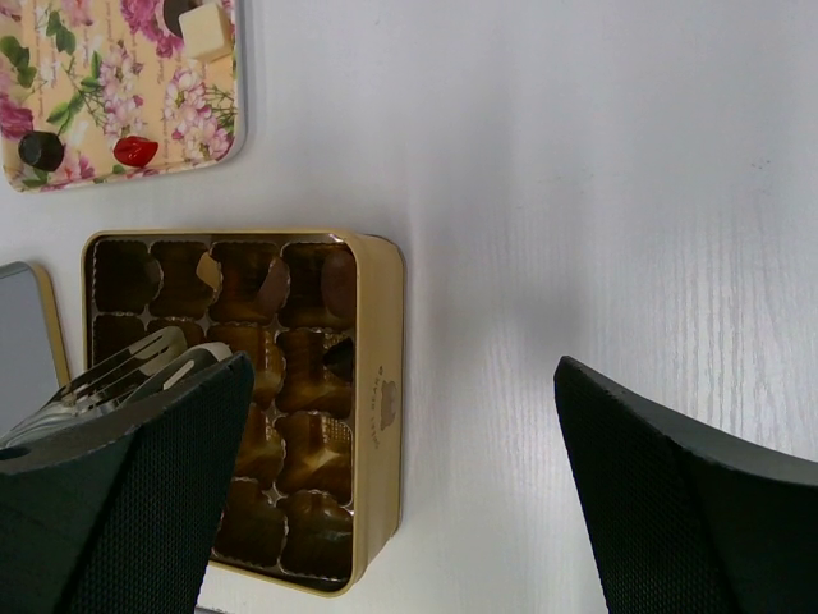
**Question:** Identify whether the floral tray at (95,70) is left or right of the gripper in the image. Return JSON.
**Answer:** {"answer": "left"}

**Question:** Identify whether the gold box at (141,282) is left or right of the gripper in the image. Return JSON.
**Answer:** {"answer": "left"}

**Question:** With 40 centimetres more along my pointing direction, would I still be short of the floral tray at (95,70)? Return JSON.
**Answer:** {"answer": false}

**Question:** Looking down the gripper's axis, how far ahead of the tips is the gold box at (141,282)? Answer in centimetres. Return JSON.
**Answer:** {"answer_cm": 12.5}

